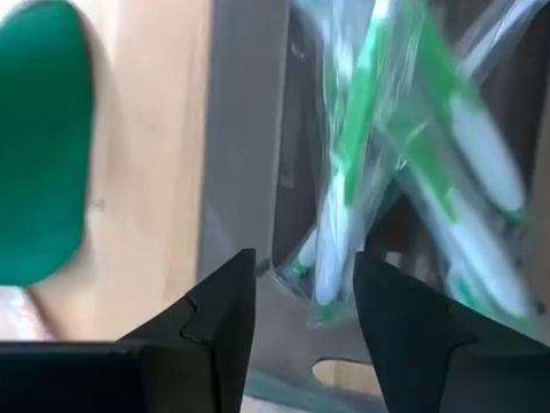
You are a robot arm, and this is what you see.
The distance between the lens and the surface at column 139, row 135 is 212 mm.
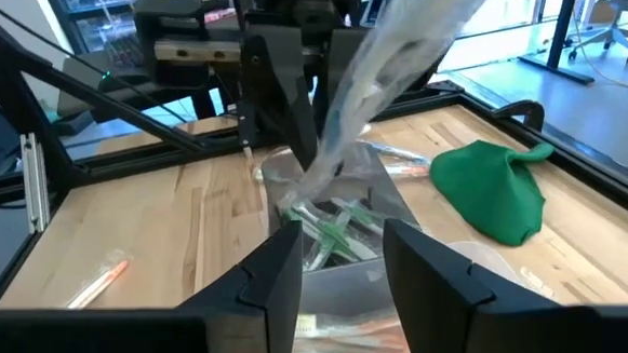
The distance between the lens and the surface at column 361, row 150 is 485 mm.
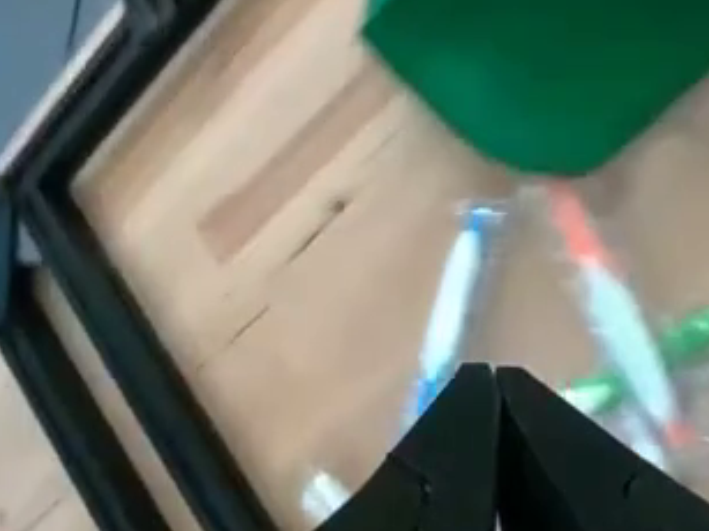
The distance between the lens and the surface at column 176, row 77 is 363 mm.
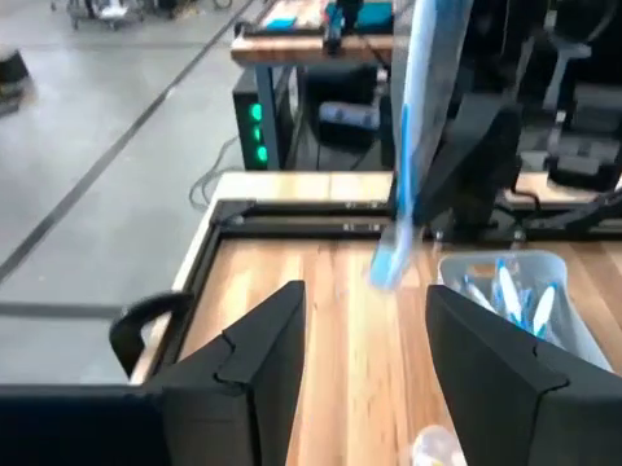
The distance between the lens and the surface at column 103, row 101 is 3514 mm.
